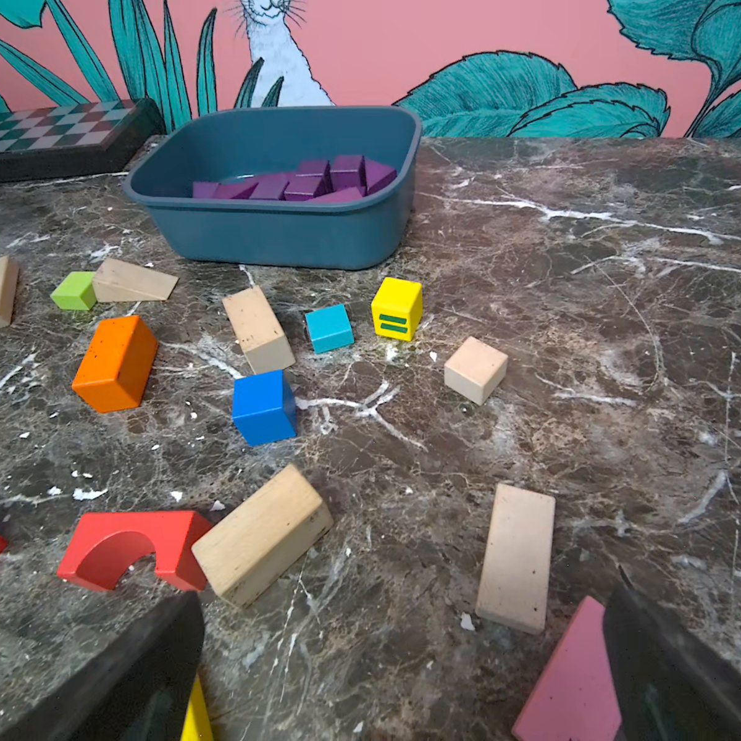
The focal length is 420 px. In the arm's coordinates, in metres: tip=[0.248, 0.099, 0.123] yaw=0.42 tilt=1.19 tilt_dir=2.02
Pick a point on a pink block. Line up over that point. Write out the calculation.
Pink block: at (572, 706)
Where the gripper would land: (416, 692)
Error right in the image ≈ 0.061 m
Error up in the image ≈ -0.006 m
Image right, in the arm's axes = (cos(yaw), sin(yaw)) = (cos(0.42), sin(0.42)) = (0.913, 0.408)
Image up, in the arm's axes = (-sin(yaw), cos(yaw)) = (-0.408, 0.913)
Move = error right · image right + error up · image up = 0.061 · (0.913, 0.408) + (-0.006) · (-0.408, 0.913) = (0.058, 0.019) m
Goal = tip + move = (0.248, 0.099) + (0.058, 0.019) = (0.306, 0.118) m
Length of the move = √(0.058² + 0.019²) = 0.061 m
Lined up before moving (within 0.02 m)? 0.061 ≥ 0.02, so no
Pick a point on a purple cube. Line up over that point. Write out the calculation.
Purple cube: at (349, 163)
Where the gripper would land: (416, 692)
Error right in the image ≈ -0.054 m
Error up in the image ≈ 0.392 m
Image right, in the arm's axes = (cos(yaw), sin(yaw)) = (cos(0.42), sin(0.42)) = (0.913, 0.408)
Image up, in the arm's axes = (-sin(yaw), cos(yaw)) = (-0.408, 0.913)
Move = error right · image right + error up · image up = -0.054 · (0.913, 0.408) + 0.392 · (-0.408, 0.913) = (-0.209, 0.336) m
Goal = tip + move = (0.248, 0.099) + (-0.209, 0.336) = (0.039, 0.435) m
Length of the move = √((-0.209)² + 0.336²) = 0.396 m
Lined up before moving (within 0.02 m)? 0.396 ≥ 0.02, so no
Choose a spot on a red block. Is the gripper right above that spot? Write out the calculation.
Red block: at (115, 538)
Where the gripper would land: (416, 692)
Error right in the image ≈ -0.148 m
Error up in the image ≈ 0.056 m
Image right, in the arm's axes = (cos(yaw), sin(yaw)) = (cos(0.42), sin(0.42)) = (0.913, 0.408)
Image up, in the arm's axes = (-sin(yaw), cos(yaw)) = (-0.408, 0.913)
Move = error right · image right + error up · image up = -0.148 · (0.913, 0.408) + 0.056 · (-0.408, 0.913) = (-0.158, -0.009) m
Goal = tip + move = (0.248, 0.099) + (-0.158, -0.009) = (0.090, 0.090) m
Length of the move = √((-0.158)² + (-0.009)²) = 0.158 m
Lined up (within 0.02 m)? 0.158 ≥ 0.02, so no
